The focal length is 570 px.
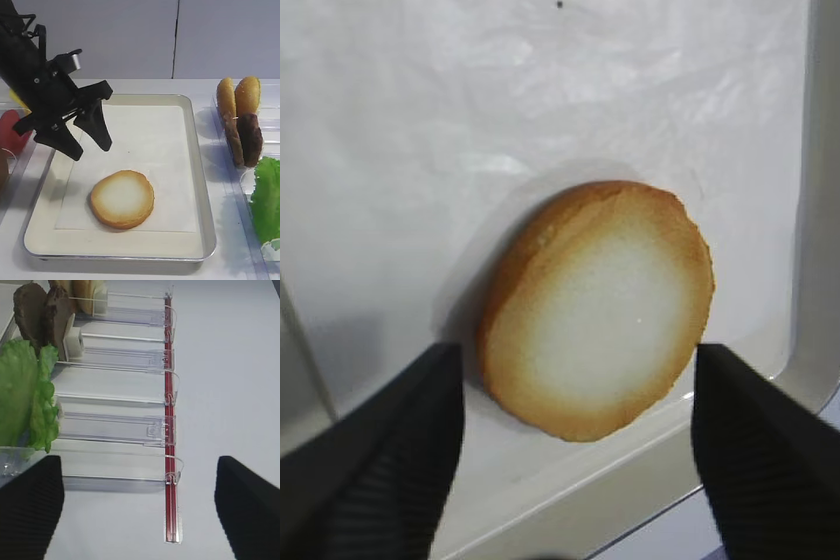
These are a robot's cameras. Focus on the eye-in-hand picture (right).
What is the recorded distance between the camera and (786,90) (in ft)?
0.741

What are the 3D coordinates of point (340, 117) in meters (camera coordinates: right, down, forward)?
(-0.058, -0.043, 0.154)

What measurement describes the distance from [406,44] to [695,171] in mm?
117

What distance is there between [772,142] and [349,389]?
186mm

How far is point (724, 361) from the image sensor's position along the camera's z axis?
107mm

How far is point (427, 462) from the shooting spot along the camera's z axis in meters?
0.097

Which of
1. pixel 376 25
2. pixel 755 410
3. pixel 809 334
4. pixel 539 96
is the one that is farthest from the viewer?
pixel 809 334

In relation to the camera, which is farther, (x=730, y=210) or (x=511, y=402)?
(x=730, y=210)

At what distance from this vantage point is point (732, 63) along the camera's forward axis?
8.21 inches

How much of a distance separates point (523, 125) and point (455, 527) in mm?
157

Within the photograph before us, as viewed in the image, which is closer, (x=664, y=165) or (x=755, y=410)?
(x=755, y=410)

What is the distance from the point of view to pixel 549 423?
8.26 inches

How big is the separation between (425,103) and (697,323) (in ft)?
0.437

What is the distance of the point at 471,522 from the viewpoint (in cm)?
23.5

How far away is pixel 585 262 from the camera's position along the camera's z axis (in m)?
0.191

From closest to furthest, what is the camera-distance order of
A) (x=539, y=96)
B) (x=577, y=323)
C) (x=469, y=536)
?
(x=539, y=96) → (x=577, y=323) → (x=469, y=536)

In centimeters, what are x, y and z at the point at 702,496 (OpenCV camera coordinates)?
(7.6, 11.5, 31.1)

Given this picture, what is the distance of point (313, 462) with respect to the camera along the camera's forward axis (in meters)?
0.075

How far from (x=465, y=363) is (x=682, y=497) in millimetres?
122

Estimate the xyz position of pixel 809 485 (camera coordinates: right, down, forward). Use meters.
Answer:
(0.030, 0.024, 0.069)

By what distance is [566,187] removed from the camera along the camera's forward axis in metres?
0.195

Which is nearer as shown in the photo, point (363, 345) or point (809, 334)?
point (363, 345)

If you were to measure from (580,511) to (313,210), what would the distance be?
16.9 centimetres
